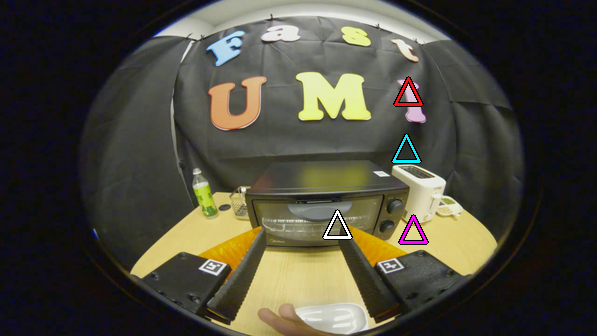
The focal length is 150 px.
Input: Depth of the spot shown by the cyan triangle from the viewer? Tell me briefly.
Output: Close to 26.8 in.
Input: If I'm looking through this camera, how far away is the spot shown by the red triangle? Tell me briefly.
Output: Looks like 23.3 in.
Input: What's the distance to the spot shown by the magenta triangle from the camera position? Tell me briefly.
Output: Approximately 13.8 in.
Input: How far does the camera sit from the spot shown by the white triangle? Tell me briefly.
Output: 11.6 in.
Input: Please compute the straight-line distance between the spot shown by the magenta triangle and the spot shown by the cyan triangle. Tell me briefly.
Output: Approximately 21.2 in.
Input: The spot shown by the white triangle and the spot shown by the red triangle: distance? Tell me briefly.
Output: 36.2 in
